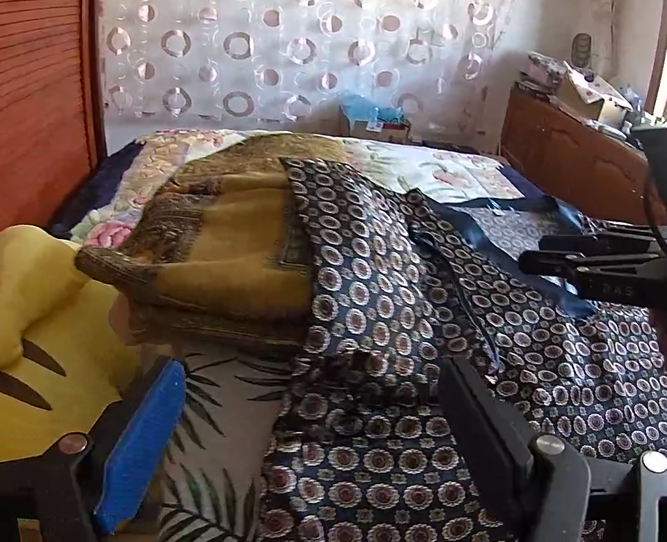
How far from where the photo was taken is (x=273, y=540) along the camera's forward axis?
0.153m

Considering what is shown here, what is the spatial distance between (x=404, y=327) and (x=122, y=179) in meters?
0.939

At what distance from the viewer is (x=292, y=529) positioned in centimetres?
15.8

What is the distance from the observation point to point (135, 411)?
8.1 cm

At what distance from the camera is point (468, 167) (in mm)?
1403

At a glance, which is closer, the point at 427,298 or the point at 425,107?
the point at 427,298

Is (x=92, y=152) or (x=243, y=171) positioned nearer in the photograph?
(x=243, y=171)

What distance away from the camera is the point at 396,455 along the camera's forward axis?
20.5cm

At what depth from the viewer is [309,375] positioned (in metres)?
0.209

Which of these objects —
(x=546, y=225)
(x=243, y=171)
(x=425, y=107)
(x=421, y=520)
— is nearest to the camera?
(x=421, y=520)

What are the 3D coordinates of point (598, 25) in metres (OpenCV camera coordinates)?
(1.530, -1.362, 1.579)

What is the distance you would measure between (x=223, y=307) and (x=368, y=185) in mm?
213

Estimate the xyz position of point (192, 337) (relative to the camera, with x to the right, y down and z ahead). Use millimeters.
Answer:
(-86, 42, 235)

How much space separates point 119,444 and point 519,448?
0.271ft

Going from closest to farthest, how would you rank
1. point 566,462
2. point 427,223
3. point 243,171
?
point 566,462 < point 243,171 < point 427,223

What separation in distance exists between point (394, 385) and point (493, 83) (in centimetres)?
229.4

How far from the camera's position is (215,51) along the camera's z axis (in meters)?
1.731

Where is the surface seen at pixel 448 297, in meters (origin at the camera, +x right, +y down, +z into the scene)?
(0.093, 0.022, 0.317)

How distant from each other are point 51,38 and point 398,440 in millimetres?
1053

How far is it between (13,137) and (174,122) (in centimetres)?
142.1

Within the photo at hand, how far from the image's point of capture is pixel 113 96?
175.1 centimetres

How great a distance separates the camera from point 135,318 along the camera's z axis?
0.234 metres

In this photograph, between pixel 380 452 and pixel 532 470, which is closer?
pixel 532 470
